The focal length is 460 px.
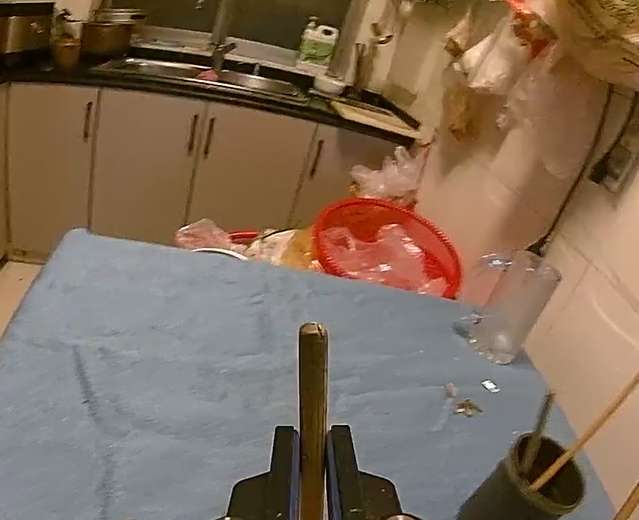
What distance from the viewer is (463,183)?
1.179 meters

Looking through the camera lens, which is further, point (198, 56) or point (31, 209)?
point (198, 56)

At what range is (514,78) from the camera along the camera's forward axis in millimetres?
932

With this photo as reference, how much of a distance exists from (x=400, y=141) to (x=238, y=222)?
638mm

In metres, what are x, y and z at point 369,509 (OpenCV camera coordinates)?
(0.011, 0.052, 0.085)

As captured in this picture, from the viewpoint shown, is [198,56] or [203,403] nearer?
[203,403]

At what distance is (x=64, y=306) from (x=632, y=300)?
0.781 meters

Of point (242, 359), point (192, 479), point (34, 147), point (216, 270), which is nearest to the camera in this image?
point (192, 479)

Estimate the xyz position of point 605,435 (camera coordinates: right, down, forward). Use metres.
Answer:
(0.450, 0.256, 0.573)

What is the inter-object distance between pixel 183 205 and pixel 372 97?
92.3 cm

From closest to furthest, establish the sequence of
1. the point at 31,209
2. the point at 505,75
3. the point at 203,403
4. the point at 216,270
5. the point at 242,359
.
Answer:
the point at 203,403 < the point at 242,359 < the point at 216,270 < the point at 505,75 < the point at 31,209

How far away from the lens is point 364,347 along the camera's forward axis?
1.805 ft

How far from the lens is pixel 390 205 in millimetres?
1083

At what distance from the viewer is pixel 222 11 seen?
177.0 cm

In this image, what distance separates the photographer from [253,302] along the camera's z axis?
22.05 inches

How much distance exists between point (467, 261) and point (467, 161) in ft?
0.943

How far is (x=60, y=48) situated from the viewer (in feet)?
4.200

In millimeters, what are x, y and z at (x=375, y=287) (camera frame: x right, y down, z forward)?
(85, 40, 688)

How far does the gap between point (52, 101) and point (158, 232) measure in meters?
0.630

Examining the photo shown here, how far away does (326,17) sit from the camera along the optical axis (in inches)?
74.11

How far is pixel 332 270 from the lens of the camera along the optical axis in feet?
2.855

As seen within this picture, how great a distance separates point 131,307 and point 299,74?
1.647 meters

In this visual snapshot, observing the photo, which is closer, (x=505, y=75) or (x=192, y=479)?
(x=192, y=479)
